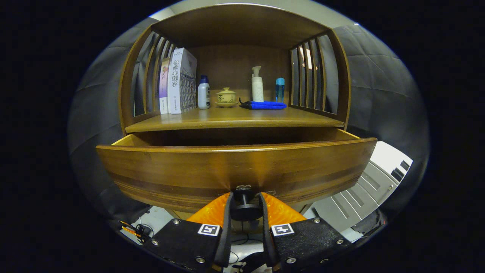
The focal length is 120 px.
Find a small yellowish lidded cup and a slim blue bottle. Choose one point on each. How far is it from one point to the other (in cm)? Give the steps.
Small yellowish lidded cup: at (226, 96), depth ~ 39.6 cm
Slim blue bottle: at (280, 90), depth ~ 43.9 cm
Difference across the image ~ 20.9 cm
Depth difference = 43.9 - 39.6 = 4.3 cm
Straight-line distance = sqrt(difference across the image**2 + depth difference**2) = sqrt(20.9**2 + 4.3**2) = 21.3 cm
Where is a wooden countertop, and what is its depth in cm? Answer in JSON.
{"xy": [235, 120], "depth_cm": 22.7}
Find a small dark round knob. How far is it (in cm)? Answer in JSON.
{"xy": [244, 208], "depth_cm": 10.6}
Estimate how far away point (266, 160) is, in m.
0.130
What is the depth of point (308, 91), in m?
0.394
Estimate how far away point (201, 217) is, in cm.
7.9
